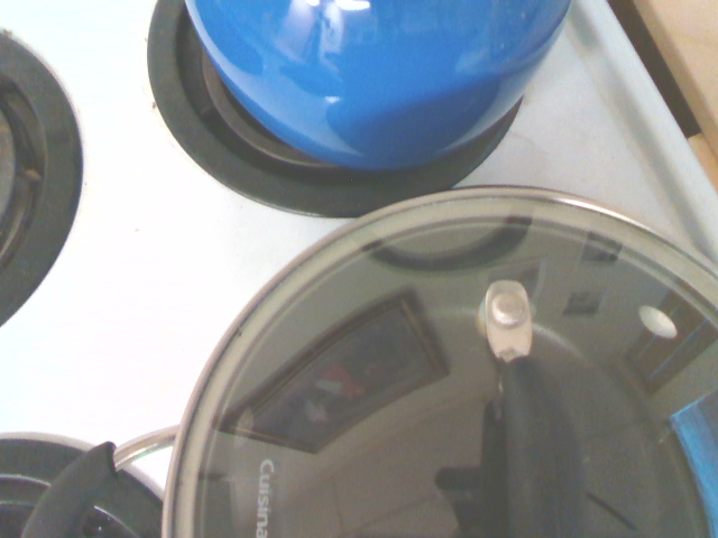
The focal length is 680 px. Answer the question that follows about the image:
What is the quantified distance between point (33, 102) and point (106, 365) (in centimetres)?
14.6

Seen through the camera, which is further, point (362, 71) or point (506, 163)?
point (506, 163)

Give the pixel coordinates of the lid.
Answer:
(371, 371)

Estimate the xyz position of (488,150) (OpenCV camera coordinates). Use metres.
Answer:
(0.069, -0.061, 0.368)

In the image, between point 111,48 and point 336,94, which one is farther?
point 111,48

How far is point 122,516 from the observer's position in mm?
305

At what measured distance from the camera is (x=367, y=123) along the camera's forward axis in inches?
11.31

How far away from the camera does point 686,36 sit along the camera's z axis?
39.1cm

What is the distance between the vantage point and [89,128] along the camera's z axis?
1.190ft

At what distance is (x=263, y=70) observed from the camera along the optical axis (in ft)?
0.903

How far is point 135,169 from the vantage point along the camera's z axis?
0.358m

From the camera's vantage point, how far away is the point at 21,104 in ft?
1.189

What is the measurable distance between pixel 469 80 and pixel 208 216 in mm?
153

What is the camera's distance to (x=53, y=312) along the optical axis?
1.106ft

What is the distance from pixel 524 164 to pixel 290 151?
4.98 inches

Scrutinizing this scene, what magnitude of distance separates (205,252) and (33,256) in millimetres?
84

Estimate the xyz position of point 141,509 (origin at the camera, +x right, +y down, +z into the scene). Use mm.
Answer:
(-98, 111, 308)
